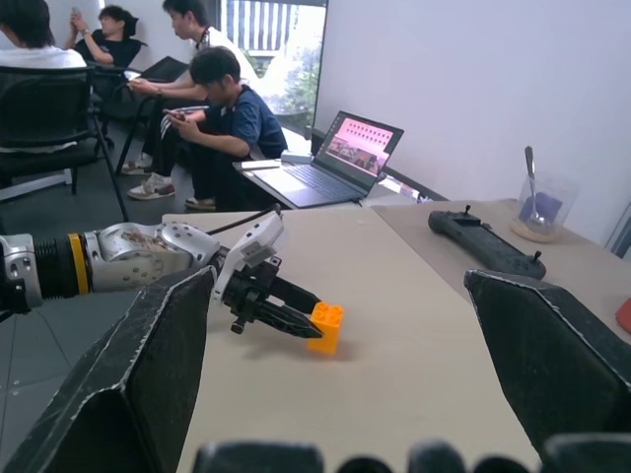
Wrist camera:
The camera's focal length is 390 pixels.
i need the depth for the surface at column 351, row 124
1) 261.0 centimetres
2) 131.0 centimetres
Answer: 2
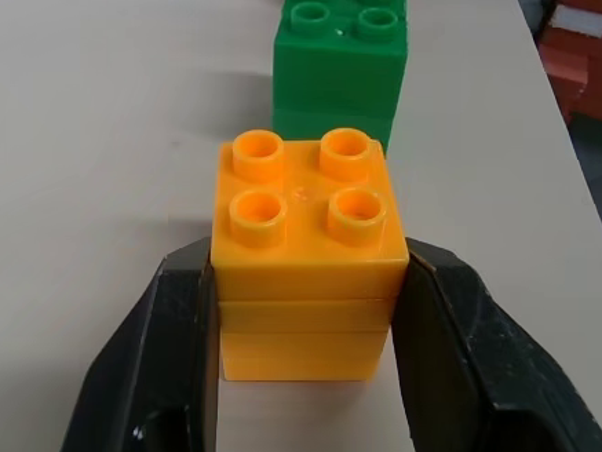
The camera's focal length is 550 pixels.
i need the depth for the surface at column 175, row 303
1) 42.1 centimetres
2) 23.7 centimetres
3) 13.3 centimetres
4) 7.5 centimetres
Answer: 4
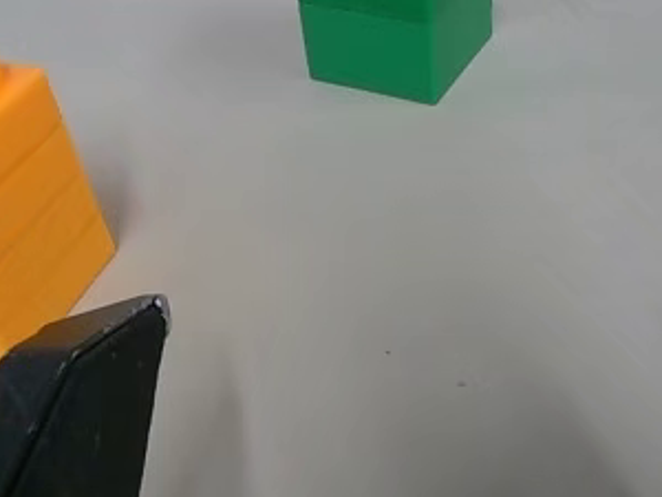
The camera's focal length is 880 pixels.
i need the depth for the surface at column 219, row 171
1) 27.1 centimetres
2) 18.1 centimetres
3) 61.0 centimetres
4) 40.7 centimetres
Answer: 2
